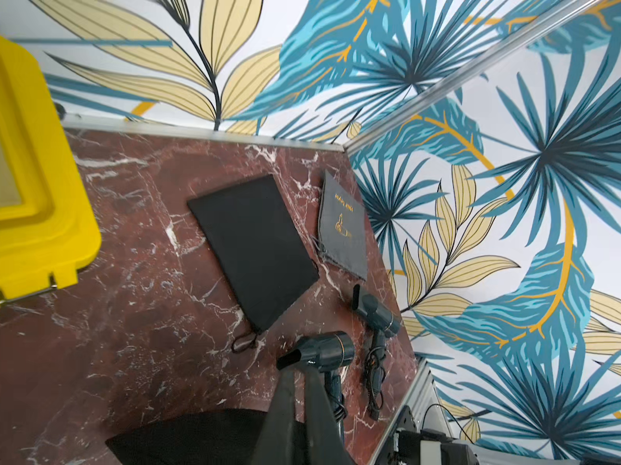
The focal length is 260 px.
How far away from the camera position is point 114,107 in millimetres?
374

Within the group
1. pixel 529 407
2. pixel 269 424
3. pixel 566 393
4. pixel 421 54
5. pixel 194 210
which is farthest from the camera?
pixel 529 407

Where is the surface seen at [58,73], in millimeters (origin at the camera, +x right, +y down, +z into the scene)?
(-298, -176, 293)

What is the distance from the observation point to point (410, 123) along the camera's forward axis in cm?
82.7

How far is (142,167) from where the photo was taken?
15.31 inches

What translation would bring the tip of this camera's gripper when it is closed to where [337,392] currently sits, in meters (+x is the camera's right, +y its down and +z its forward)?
(0.056, 0.240, 0.414)

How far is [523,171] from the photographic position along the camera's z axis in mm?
684

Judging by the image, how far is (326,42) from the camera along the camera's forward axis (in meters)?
0.430

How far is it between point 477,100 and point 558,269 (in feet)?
1.475

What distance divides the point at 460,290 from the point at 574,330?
249 millimetres

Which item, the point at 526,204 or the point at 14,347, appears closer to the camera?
the point at 14,347

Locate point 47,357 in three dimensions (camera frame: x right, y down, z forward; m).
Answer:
(-0.282, 0.125, 0.266)

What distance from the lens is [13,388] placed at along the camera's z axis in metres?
0.243

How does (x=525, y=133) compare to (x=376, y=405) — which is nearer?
(x=376, y=405)

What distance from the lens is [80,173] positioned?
0.330 metres

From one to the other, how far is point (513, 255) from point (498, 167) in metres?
0.224

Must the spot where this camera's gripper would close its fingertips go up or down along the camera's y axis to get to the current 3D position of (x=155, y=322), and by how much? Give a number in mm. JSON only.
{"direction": "down", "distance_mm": 66}

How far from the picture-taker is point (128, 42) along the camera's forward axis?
29.7 cm

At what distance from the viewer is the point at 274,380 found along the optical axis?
1.517 ft

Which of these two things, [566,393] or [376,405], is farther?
[566,393]

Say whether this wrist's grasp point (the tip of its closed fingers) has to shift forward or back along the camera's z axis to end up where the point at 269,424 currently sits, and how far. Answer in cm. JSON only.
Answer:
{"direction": "back", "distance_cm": 2.7}

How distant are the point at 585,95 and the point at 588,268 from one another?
1.200ft

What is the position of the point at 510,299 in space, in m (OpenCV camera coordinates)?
(0.543, 0.171, 0.740)

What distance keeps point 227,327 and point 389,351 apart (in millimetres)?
528

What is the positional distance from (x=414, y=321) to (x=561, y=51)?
2.513 feet

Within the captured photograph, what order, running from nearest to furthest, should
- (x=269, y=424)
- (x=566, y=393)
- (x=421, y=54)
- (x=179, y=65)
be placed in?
(x=269, y=424)
(x=179, y=65)
(x=421, y=54)
(x=566, y=393)

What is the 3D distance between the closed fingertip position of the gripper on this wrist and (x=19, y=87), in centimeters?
25.5
